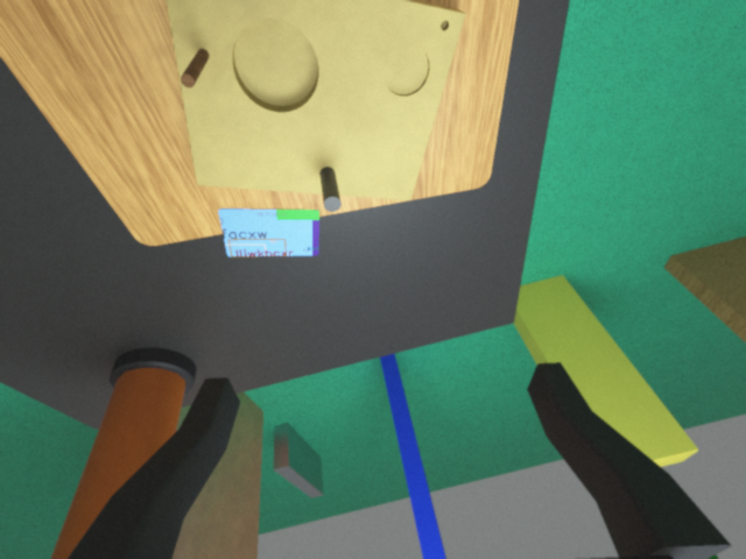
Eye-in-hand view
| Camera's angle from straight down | 46° |
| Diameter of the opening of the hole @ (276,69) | 5.3 centimetres |
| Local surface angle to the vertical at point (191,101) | 90° |
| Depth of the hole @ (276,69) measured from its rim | 1.2 centimetres |
